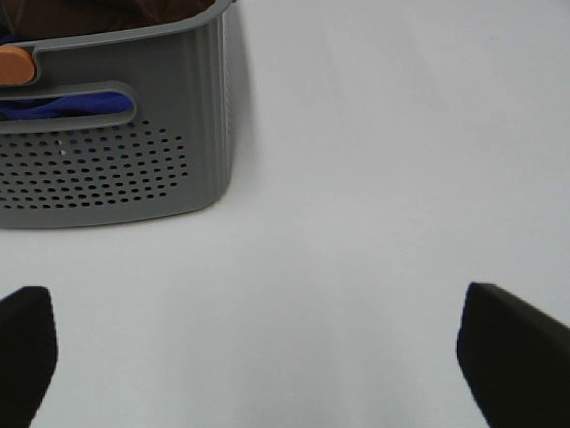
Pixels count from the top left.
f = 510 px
Query: Looking at this image, if the gripper moves 330 millimetres forward, will the fingertips stop short of the grey basket at (86, 169)?
Result: No
Query: Suppose the gripper slides to the right. Is it moving away from the grey basket at (86, 169)?
Result: Yes
Query: If the robot moves its gripper to the left, does the gripper head away from the blue cloth at (45, 107)?
Result: No
